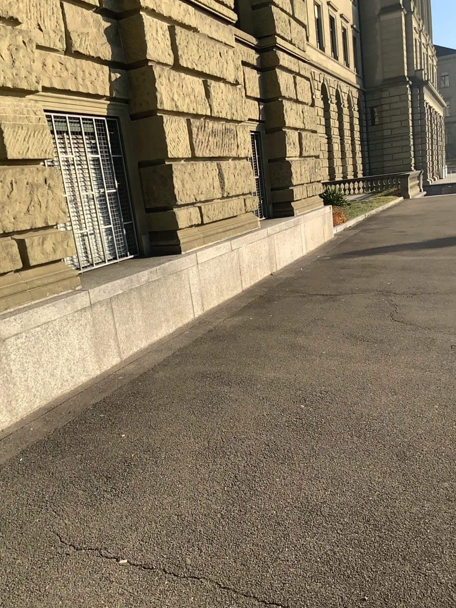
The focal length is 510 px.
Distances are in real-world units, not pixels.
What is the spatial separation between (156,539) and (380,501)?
1.01m

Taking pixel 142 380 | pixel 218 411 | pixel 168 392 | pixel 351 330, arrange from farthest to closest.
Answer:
pixel 351 330 → pixel 142 380 → pixel 168 392 → pixel 218 411

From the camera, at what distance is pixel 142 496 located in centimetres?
249

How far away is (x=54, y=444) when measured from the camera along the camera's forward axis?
3.08 metres

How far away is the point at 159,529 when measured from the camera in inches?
88.5

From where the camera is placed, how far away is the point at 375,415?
308 cm

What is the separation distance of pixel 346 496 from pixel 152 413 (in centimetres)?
149

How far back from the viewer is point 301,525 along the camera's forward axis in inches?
86.5

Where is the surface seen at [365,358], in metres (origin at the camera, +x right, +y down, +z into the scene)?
(1.09, 0.48, 3.98)

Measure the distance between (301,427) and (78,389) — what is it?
5.84ft

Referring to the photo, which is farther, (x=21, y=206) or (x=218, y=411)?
(x=21, y=206)

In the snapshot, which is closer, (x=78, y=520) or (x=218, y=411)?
(x=78, y=520)

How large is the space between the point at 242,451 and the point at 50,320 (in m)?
1.79

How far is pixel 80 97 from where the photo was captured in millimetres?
4637

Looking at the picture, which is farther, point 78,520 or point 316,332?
point 316,332

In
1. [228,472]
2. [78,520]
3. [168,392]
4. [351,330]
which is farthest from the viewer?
[351,330]

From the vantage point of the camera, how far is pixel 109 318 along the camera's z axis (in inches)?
170

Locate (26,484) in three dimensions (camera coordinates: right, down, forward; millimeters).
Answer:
(-1070, 998, 2701)

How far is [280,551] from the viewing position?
2.06m

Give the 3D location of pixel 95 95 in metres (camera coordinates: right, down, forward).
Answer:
(-1.30, -1.99, 5.00)

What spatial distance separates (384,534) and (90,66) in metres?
4.74

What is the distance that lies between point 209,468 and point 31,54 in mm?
3237

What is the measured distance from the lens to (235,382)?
380 centimetres
